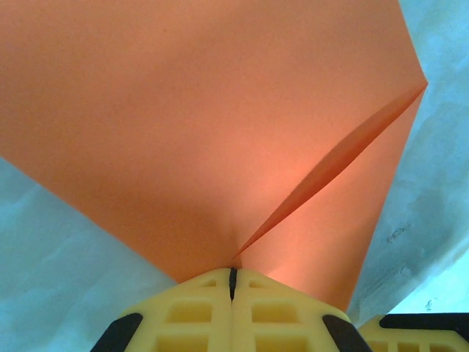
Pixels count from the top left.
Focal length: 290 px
**how much to nudge the hand left or right for the orange sheet at column 204, row 126**
7 mm to the left

**How much up or down, in gripper terms, separates the jaws' aim from the orange sheet at column 204, row 126?**
52 mm up

